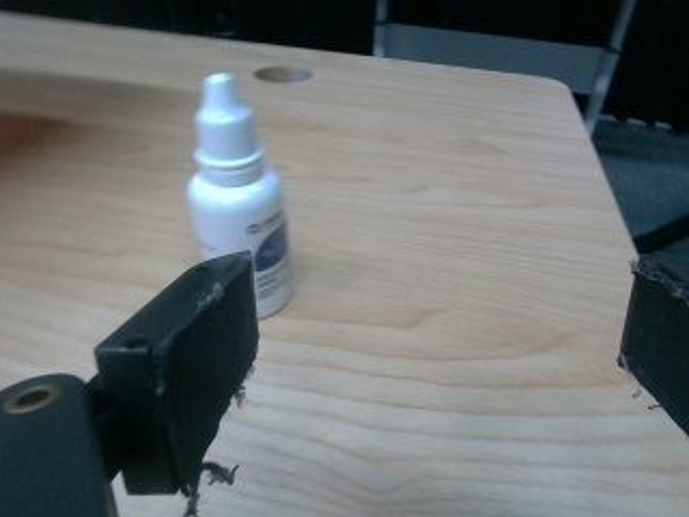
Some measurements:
how wide would u say the ribbed white cap is
-> 0.016 metres
Report the longest visible dimension of the ribbed white cap.
[A] 0.028 metres
[B] 0.013 metres
-> A
What is the distance between the ribbed white cap at <231, 149> and the white bottle at <233, 192>, measured point to point?
-> 0.013 metres
